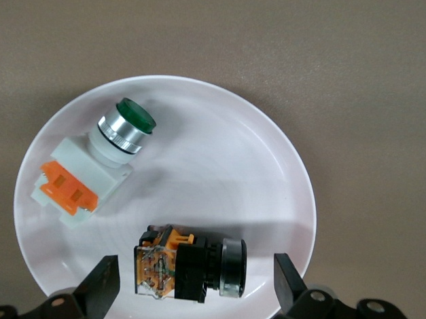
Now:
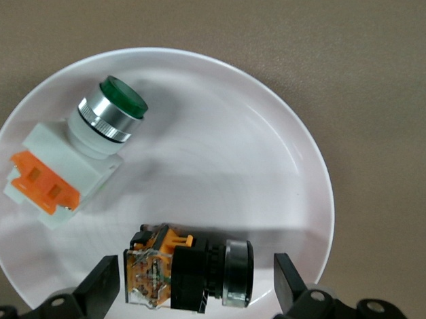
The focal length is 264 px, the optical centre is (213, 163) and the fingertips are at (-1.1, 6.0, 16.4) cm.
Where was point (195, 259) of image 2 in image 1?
[196, 254]
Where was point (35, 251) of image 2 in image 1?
[55, 248]
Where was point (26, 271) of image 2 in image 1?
[46, 265]
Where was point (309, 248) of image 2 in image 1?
[296, 244]
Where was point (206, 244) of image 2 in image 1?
[205, 242]
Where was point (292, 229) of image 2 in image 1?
[281, 228]
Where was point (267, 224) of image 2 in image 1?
[259, 223]
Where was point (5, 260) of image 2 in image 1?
[28, 256]
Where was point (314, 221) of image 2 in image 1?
[299, 221]
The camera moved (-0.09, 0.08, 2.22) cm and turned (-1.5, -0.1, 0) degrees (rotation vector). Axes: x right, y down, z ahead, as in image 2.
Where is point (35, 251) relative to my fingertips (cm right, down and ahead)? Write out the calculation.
Match in image 1: (55, 248)
Lens distortion: small
With the camera's turn undone = (55, 248) rotated by (1.5, 0.1, 0) degrees = (57, 240)
Shift in x = 57 - 35 = 22 px
Pixels from centre = 57 - 213 = -156 px
Depth = (focal length * move right - pixels from centre * move ahead) / shift = (264 * (-0.09) - (-156) * 2.22) / 22 = (-23.76 - (-346.32)) / 22 = 322.56 / 22 = 14.7 cm
Right of the camera ~ -10.1 cm
Down from the camera ~ 5.0 cm
From the fingertips = (right, down, depth) - fingertips = (-10.1, 5.0, 14.7) - (-1.1, 6.0, 16.4) = (-9.0, -1.0, -1.7) cm
Is that point where the fingertips would close? no
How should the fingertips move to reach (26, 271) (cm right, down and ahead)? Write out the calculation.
Match in image 1: (46, 265)
Lens distortion: small
With the camera's turn undone = (46, 265) rotated by (1.5, 0.1, 0) degrees = (48, 257)
Shift in x = 48 - 26 = 22 px
Pixels from centre = 48 - 213 = -165 px
Depth = (focal length * move right - pixels from centre * move ahead) / shift = (264 * (-0.09) - (-165) * 2.22) / 22 = (-23.76 - (-366.3)) / 22 = 342.54 / 22 = 15.6 cm
Right of the camera = (x - centre x) * depth / focal length = (26 - 213) * 15.6 / 264 = -11.0 cm
Down from the camera = (y - centre y) * depth / focal length = (271 - 163) * 15.6 / 264 = 6.4 cm
From the fingertips = (right, down, depth) - fingertips = (-11.0, 6.4, 15.6) - (-1.1, 6.0, 16.4) = (-9.9, 0.4, -0.8) cm
Is that point where the fingertips would close? no
